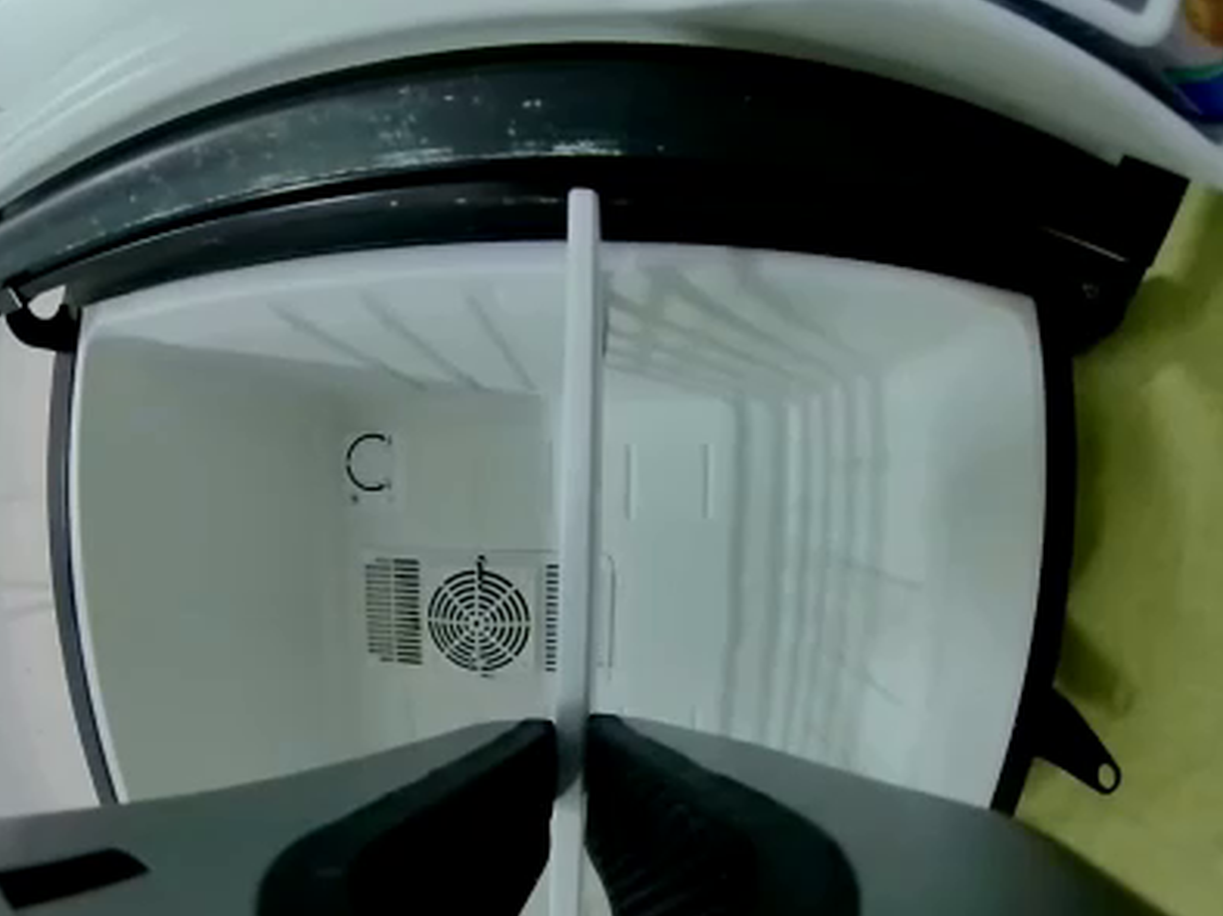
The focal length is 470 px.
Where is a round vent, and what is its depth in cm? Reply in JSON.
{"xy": [476, 613], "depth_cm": 34.8}
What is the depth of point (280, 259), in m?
0.144
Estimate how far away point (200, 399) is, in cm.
22.1
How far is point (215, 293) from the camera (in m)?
0.149
